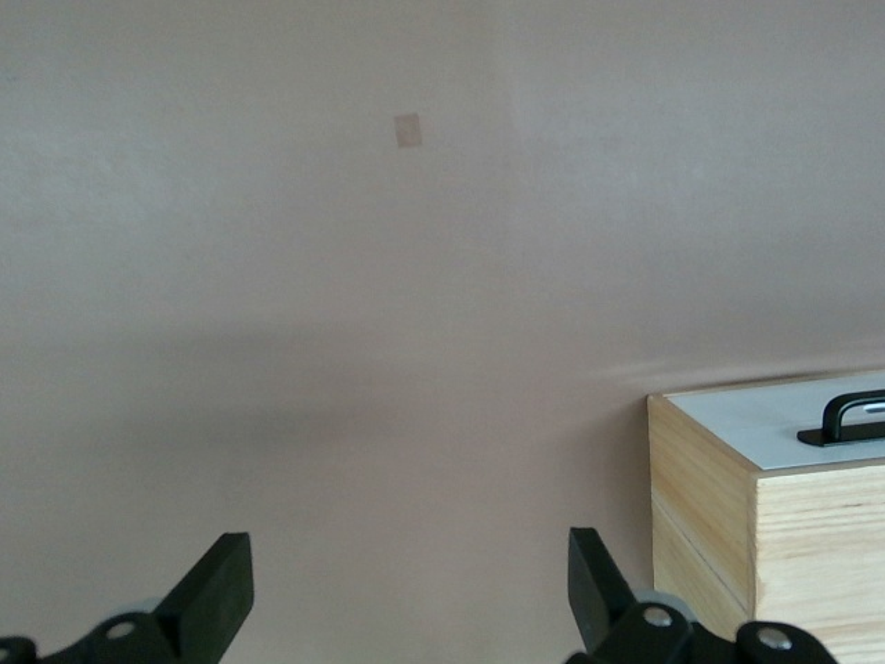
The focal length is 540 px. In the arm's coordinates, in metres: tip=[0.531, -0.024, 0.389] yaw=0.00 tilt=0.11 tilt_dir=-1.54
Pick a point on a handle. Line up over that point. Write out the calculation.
Handle: at (831, 435)
Going straight down, the gripper lands at: (435, 319)
Offset right in the image ≈ 0.311 m
Offset up in the image ≈ -0.070 m
Image right, in the arm's axes = (cos(yaw), sin(yaw)) = (cos(0.00), sin(0.00)) = (1.000, 0.000)
Image up, in the arm's axes = (-sin(yaw), cos(yaw)) = (0.000, 1.000)
Move = offset right × image right + offset up × image up = 0.311 × (1.000, 0.000) + (-0.070) × (0.000, 1.000) = (0.311, -0.070) m
New position = tip + move = (0.531, -0.024) + (0.311, -0.070) = (0.842, -0.094) m
Distance to move = √(0.311² + (-0.070)²) = 0.319 m
Lined up before moving (within 0.02 m)? 0.319 ≥ 0.02, so no
